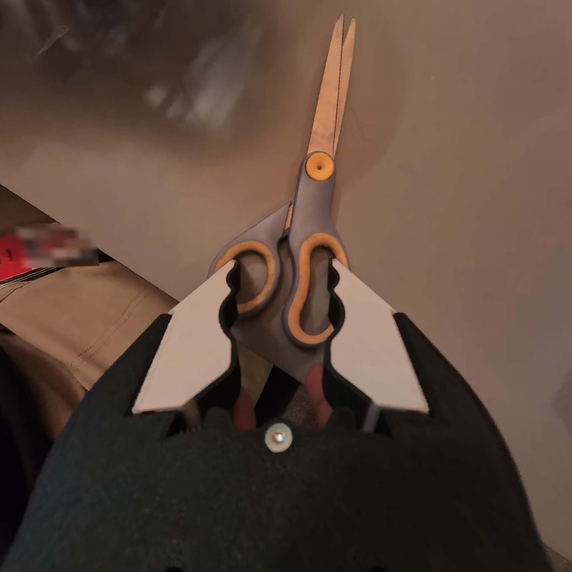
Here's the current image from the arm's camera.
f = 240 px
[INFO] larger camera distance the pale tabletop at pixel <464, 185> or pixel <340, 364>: The pale tabletop at pixel <464, 185>.
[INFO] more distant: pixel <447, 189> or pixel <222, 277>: Pixel <447, 189>.
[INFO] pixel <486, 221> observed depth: 16.4 centimetres.
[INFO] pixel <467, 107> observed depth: 16.4 centimetres.
